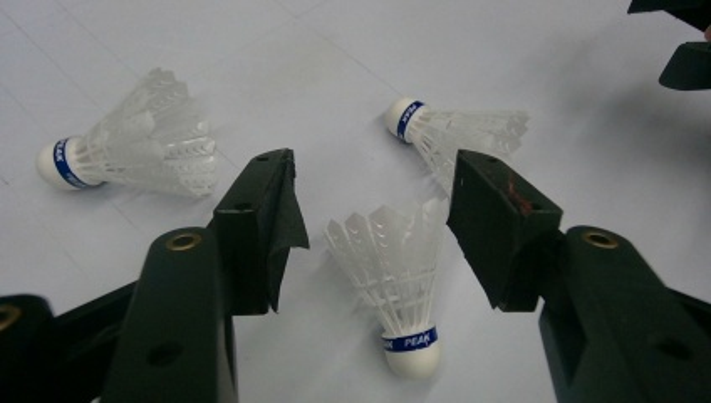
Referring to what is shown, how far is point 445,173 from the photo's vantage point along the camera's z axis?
206 millimetres

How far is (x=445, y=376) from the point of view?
17.8 centimetres

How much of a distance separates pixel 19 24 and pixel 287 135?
0.635 feet

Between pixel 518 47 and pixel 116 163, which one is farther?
pixel 518 47

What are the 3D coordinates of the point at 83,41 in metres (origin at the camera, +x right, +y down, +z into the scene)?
(-0.182, -0.107, 0.241)

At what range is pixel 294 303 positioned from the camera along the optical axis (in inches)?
7.22

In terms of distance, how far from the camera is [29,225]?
181 millimetres

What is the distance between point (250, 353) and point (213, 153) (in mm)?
116

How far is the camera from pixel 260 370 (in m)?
0.167

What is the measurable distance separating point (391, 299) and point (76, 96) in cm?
22.3

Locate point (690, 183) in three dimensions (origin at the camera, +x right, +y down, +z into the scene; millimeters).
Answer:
(238, -13, 258)

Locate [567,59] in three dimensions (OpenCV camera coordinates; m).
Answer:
(0.178, -0.120, 0.304)

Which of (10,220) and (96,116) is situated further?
(96,116)

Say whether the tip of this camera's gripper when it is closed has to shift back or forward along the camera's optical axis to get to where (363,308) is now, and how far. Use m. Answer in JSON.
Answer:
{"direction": "forward", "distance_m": 0.080}

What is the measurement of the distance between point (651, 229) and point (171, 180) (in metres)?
0.287

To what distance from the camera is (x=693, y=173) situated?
0.263 m

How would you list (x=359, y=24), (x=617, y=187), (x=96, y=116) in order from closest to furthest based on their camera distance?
(x=96, y=116)
(x=617, y=187)
(x=359, y=24)

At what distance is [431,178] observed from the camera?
0.230 meters

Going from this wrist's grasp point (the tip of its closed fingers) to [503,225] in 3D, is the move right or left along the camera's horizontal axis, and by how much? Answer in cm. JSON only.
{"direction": "right", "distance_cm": 2.9}

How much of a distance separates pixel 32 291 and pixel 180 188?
8.3cm

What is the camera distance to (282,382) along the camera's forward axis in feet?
0.546

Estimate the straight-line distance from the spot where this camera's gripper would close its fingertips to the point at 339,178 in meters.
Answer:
0.114

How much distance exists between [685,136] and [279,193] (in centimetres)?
33.2

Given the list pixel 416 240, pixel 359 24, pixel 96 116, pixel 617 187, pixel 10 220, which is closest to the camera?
pixel 416 240

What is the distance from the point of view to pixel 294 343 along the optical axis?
175mm

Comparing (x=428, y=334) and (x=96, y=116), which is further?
(x=96, y=116)

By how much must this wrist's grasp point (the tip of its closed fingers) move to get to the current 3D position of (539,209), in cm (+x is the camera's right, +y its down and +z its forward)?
(3.5, 0.6, -2.8)
